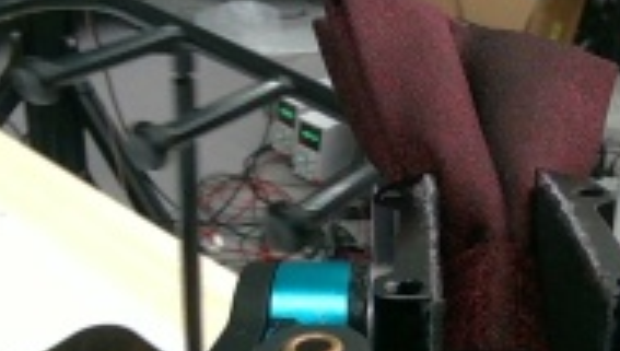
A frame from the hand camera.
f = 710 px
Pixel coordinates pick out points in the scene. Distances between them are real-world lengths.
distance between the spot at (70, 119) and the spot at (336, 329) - 139.7 cm
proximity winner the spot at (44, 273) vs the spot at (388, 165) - the spot at (388, 165)
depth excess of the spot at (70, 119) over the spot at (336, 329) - 132.2 cm
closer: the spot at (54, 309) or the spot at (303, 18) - the spot at (54, 309)
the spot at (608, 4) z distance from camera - 246.9 cm
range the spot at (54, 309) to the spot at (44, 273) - 3.3 cm
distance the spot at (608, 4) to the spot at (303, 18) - 110.9 cm
